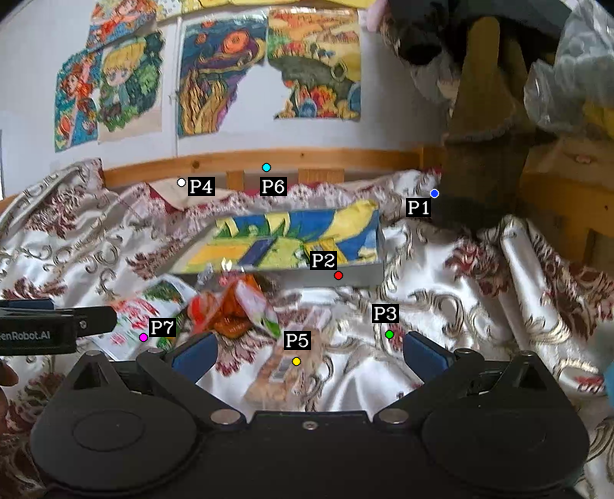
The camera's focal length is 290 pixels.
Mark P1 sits 379mm from the camera.
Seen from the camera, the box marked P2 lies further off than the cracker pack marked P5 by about 132mm.
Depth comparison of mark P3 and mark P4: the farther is mark P4.
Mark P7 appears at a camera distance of 275mm.
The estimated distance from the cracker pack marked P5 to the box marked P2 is 156mm.
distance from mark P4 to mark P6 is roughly 227mm
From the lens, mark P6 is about 693mm away.
